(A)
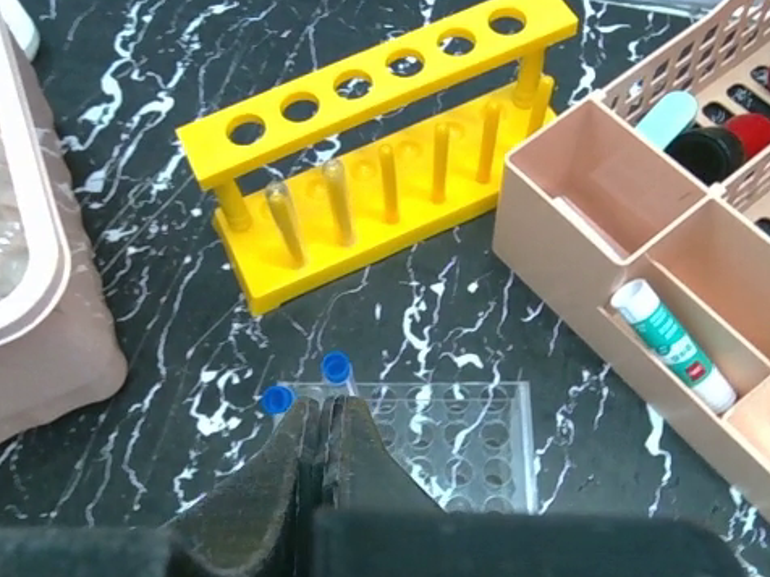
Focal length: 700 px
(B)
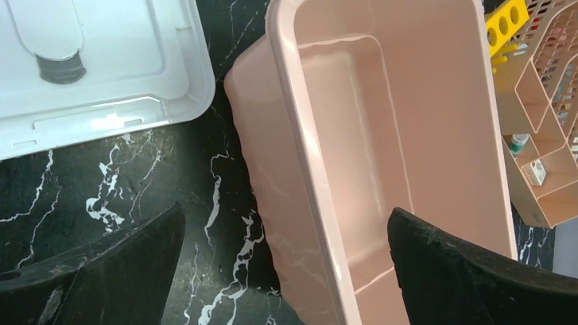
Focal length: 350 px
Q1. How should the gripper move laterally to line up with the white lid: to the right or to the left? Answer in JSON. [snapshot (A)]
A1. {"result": "right"}

